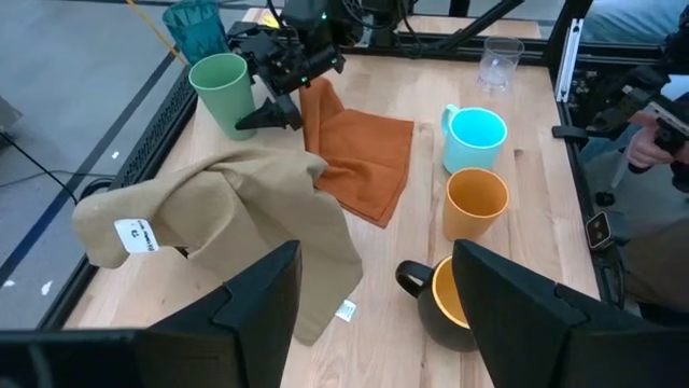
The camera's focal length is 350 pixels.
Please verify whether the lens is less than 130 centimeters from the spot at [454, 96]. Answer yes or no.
yes
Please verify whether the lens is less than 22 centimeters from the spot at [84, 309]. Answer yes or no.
no
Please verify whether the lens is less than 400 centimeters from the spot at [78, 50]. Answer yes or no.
yes
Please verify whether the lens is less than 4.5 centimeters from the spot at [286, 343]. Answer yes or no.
no
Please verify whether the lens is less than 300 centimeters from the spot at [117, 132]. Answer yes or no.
yes
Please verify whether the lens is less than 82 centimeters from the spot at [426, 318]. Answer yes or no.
yes
